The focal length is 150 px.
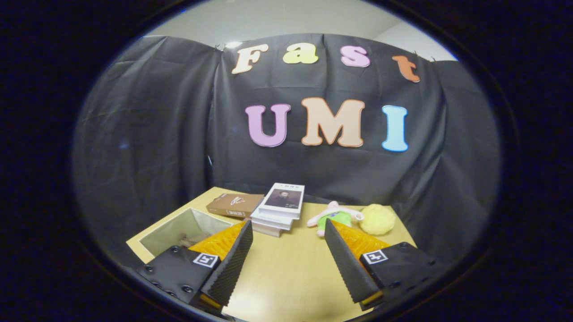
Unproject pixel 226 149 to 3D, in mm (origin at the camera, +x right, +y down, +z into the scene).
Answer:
(-475, -148, 1031)

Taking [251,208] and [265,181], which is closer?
[251,208]

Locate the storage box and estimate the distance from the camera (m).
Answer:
(185,230), 0.363 m

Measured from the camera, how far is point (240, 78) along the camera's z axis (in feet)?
2.846

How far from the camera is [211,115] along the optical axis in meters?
0.951

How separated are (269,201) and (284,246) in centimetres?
23.4

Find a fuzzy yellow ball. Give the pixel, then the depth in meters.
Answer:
(378,219), 0.490 meters

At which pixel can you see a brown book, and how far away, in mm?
(235, 205), 632 mm

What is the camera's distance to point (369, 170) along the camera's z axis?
779mm

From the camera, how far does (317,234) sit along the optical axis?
0.537 metres

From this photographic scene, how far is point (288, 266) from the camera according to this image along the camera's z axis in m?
0.380

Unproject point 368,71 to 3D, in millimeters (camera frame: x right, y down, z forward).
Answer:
(483, -676, 618)

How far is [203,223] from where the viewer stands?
40.2cm

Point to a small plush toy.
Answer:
[333, 217]

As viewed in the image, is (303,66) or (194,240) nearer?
(194,240)

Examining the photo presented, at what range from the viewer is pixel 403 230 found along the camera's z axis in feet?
1.552

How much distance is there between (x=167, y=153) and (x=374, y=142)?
49.35 inches

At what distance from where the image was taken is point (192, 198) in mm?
886

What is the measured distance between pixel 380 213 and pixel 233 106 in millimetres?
1163

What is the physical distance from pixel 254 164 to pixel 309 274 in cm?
83.5

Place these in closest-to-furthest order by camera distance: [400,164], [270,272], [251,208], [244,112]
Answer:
1. [270,272]
2. [251,208]
3. [400,164]
4. [244,112]

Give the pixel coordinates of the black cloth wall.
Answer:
(147, 134)
